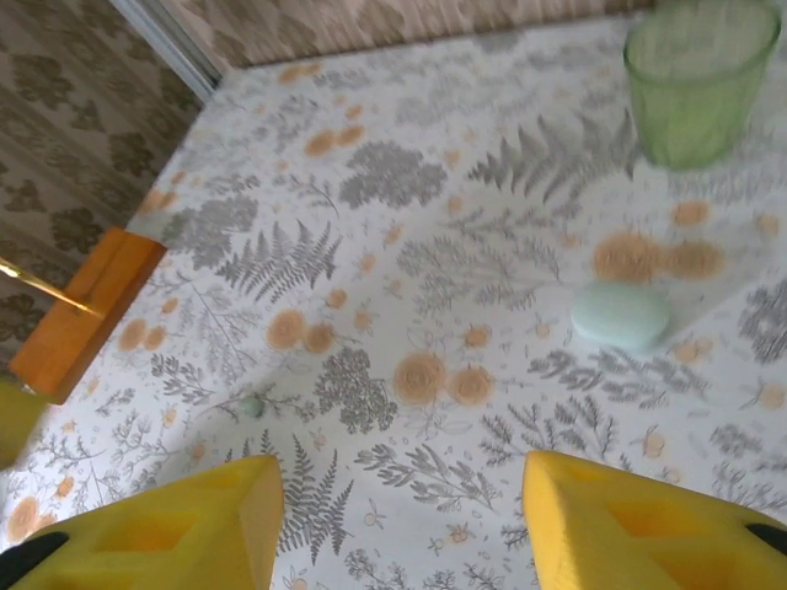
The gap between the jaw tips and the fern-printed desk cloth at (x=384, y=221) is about 15.0 inches.
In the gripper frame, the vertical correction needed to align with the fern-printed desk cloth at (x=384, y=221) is 2.3 inches down.
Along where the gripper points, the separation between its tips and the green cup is 11.8 inches.
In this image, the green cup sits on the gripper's right.
